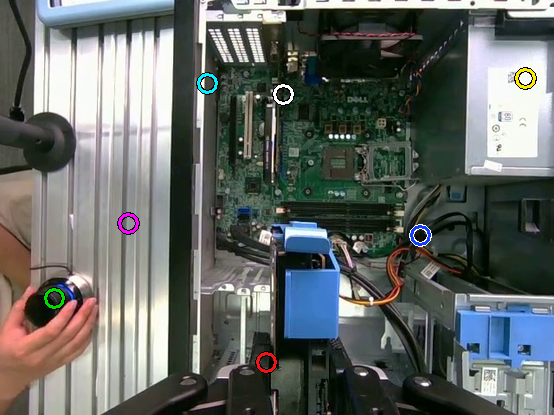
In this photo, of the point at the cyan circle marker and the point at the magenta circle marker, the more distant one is the point at the magenta circle marker.
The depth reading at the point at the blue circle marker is 43.2 cm.
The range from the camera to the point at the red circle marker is 12.2 cm.
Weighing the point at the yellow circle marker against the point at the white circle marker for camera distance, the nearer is the point at the yellow circle marker.
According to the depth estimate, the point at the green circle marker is 43.6 cm from the camera.
